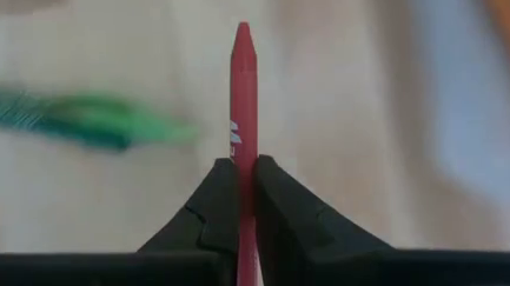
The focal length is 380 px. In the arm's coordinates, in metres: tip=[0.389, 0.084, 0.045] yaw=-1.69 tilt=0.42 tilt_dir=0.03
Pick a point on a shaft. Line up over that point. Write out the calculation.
Shaft: at (240, 148)
Where the gripper would land: (237, 159)
Gap right in the picture: about 0.000 m
Gap up in the picture: about 0.008 m
Picture right, in the arm's axes = (cos(yaw), sin(yaw)) = (cos(-1.69), sin(-1.69)) = (-0.119, -0.993)
Picture up, in the arm's axes = (-sin(yaw), cos(yaw)) = (0.993, -0.119)
Move = gap right * picture right + gap up * picture up = 0.000 * (-0.119, -0.993) + 0.008 * (0.993, -0.119) = (0.008, -0.001) m
Target = tip + move = (0.389, 0.084) + (0.008, -0.001) = (0.397, 0.083) m
Length of the move = sqrt(0.008^2 + (-0.001)^2) = 0.008 m
Lined up already (within 0.02 m)? 0.008 < 0.02, so yes
